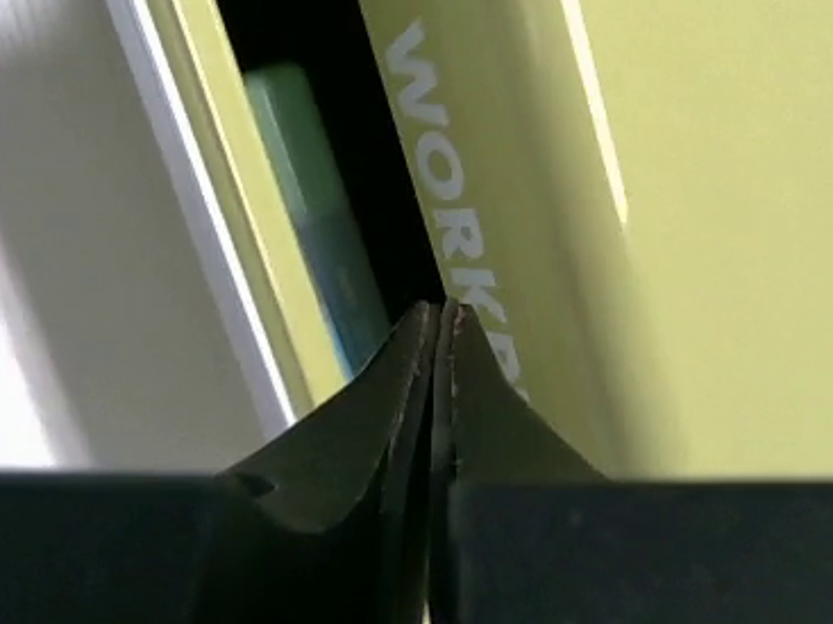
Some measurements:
**What is the projected distance from the fingertips to the green highlighter at (x=289, y=123) along the approach direction? No need to be exact.**
11 centimetres.

**Is it a move to the right to line the TCP up with the green highlighter at (x=289, y=123)? (Y/N)**
N.

